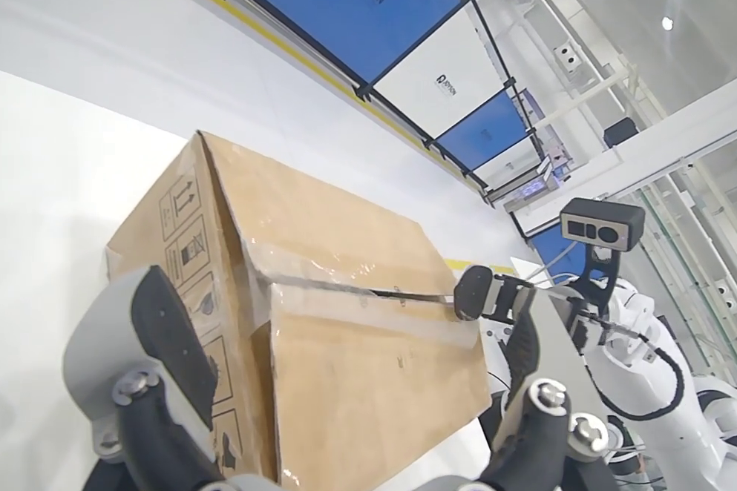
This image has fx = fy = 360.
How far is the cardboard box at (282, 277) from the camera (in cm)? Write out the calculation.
Physical size: about 25.9 cm
Edge pixels: (200, 133), (395, 473)
Apparent size = sqrt((395 - 200)^2 + (473 - 133)^2) = 392 px
Depth = focal length * physical size / apparent size = 360 * 25.9 / 392 = 23.8 cm
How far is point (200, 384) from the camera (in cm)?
10.0
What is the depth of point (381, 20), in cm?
250.4
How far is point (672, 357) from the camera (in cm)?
34.3
